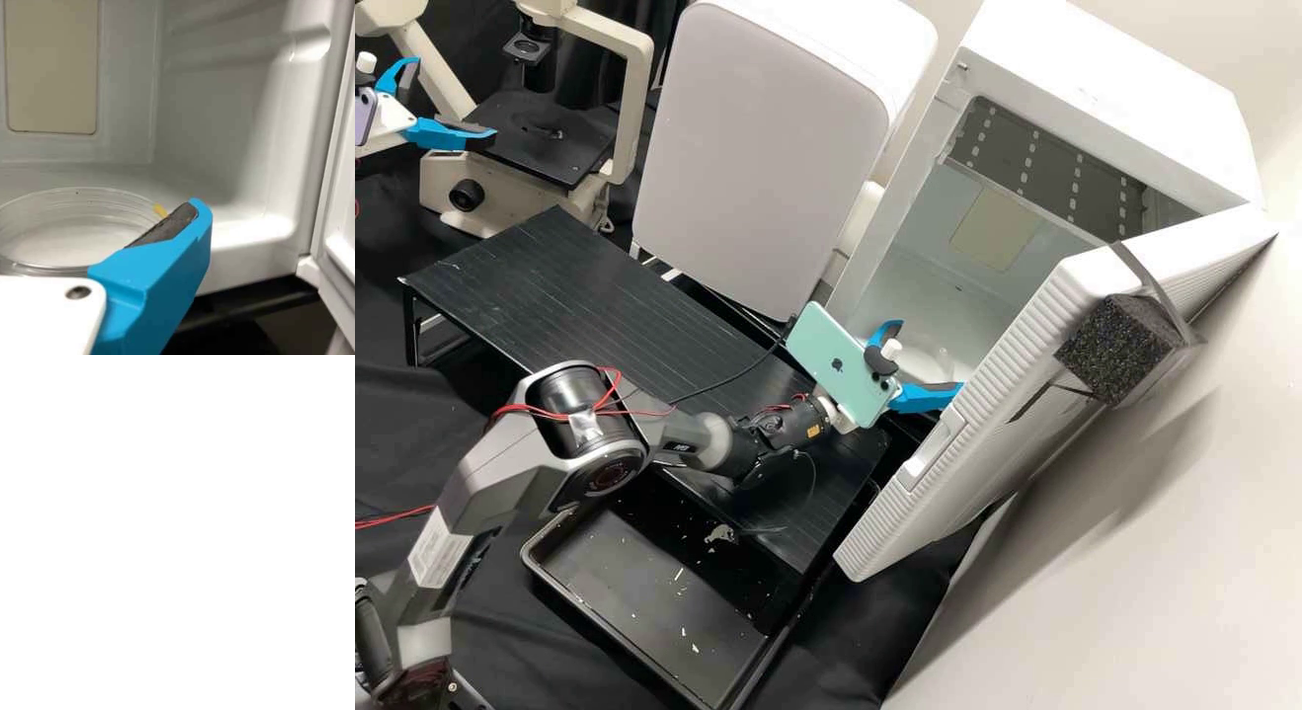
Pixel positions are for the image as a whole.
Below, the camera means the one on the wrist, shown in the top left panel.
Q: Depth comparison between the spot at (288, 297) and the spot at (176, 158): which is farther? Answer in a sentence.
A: Of the spot at (288, 297) and the spot at (176, 158), the one farther from the camera is the spot at (176, 158).
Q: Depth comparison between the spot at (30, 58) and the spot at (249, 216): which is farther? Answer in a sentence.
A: Of the spot at (30, 58) and the spot at (249, 216), the one farther from the camera is the spot at (30, 58).
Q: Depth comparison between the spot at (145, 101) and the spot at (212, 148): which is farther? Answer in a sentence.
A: Of the spot at (145, 101) and the spot at (212, 148), the one farther from the camera is the spot at (145, 101).
